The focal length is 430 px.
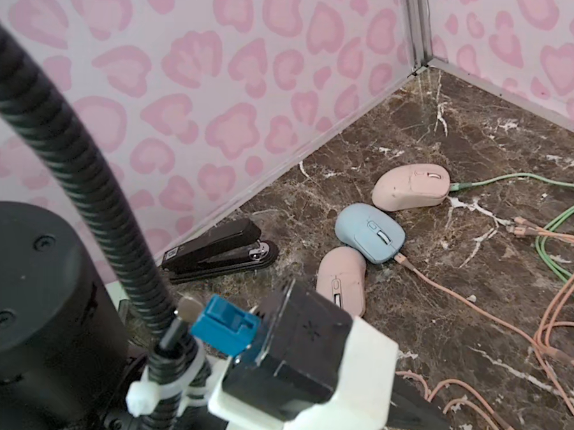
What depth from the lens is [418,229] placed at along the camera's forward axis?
0.550m

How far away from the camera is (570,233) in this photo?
1.501ft

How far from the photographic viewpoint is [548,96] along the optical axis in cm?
61.1

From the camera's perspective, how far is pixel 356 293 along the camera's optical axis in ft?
1.614

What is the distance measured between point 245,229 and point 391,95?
1.184ft

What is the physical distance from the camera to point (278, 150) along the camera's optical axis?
2.604ft

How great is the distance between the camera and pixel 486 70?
27.53 inches

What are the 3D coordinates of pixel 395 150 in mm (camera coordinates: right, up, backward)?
(172, 94, -660)

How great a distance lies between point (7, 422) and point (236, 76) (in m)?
0.607

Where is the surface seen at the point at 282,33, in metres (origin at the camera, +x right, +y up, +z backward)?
(0.003, 0.256, -0.704)

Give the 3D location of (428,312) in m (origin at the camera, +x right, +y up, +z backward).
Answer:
(0.165, -0.105, -0.468)

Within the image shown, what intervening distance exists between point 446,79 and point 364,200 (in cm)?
28.0

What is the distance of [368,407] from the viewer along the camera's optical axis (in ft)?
0.405

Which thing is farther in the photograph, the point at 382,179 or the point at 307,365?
the point at 382,179

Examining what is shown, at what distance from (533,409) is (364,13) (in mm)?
632

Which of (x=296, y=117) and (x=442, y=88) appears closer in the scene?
(x=442, y=88)

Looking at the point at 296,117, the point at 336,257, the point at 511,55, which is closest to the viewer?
the point at 336,257

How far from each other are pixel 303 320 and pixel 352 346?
1.8 centimetres

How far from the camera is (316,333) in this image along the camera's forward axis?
129mm

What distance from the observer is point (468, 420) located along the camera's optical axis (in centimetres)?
37.9

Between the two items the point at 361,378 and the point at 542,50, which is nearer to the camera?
the point at 361,378

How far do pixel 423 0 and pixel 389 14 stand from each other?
63mm

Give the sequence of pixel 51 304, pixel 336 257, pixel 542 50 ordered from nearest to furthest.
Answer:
pixel 51 304 → pixel 336 257 → pixel 542 50
